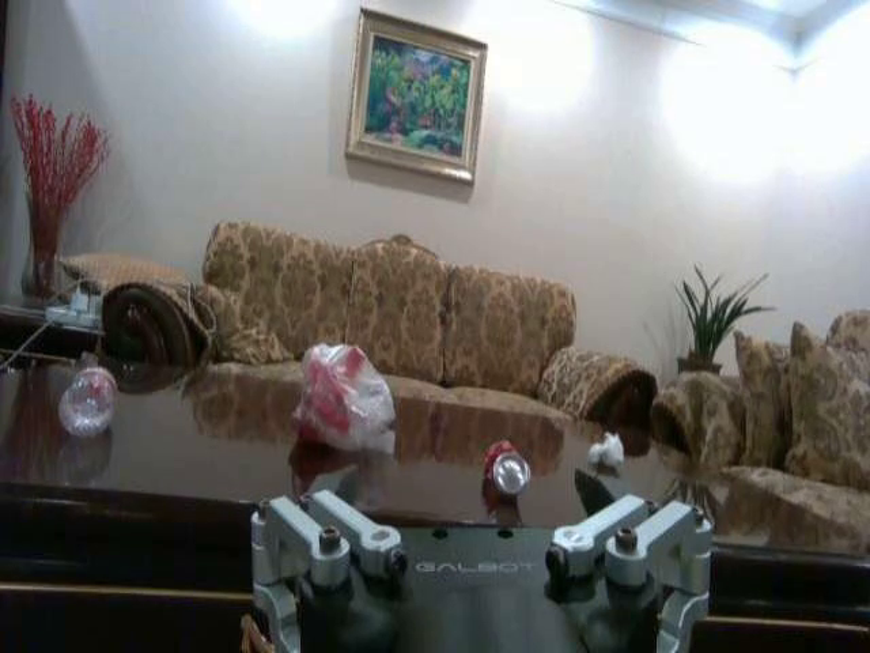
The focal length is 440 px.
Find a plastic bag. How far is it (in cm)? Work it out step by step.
Pixel: (345, 411)
Edge pixels: (302, 394), (392, 401)
Span in pixels = √((392 - 302)² + (401 - 394)²) = 90 px
Real span ≈ 16.2 cm
Depth = focal length · real span / span in pixels = 440 · 16.2 / 90 = 79.2 cm
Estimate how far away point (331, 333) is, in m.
2.30
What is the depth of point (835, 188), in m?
2.73
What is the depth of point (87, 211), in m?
2.45
